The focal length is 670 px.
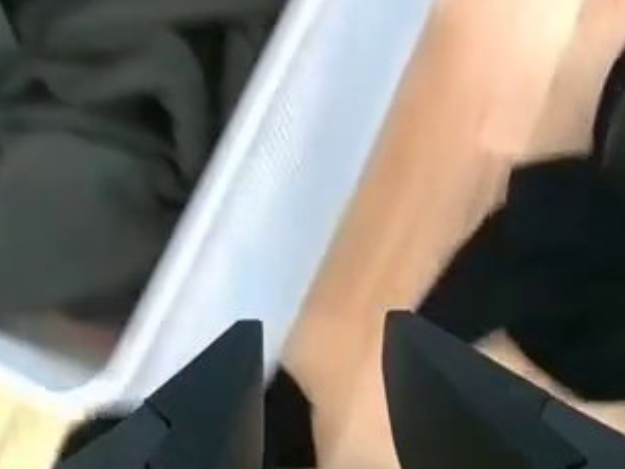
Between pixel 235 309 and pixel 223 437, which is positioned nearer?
pixel 223 437

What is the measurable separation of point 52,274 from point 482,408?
0.905 feet

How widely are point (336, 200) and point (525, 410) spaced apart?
13.40 inches

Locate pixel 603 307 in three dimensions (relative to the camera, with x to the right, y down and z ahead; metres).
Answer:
(0.166, 0.042, 0.393)

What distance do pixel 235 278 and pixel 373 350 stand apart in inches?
6.55

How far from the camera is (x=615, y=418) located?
1.275ft

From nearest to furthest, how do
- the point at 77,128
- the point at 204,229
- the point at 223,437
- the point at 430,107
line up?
the point at 223,437
the point at 204,229
the point at 77,128
the point at 430,107

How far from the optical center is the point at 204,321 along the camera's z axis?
0.27 metres

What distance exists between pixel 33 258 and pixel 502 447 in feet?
0.93

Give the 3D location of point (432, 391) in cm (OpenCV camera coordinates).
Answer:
(1.5, 2.0, 8.5)

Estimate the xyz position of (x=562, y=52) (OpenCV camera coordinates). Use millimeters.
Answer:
(168, -123, 464)

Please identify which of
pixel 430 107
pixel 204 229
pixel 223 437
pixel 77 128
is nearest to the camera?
pixel 223 437

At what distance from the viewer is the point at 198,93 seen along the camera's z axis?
32.3 centimetres

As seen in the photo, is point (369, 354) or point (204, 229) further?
point (369, 354)

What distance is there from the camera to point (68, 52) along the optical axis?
33.0 cm

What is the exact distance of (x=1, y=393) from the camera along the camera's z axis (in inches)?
18.41

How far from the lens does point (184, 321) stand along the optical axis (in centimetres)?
25.2

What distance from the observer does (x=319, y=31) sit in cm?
26.5

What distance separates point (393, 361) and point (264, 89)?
0.510ft

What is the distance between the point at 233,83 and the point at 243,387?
0.27 metres

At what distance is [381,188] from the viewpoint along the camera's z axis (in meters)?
0.46

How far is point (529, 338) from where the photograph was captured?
0.40m
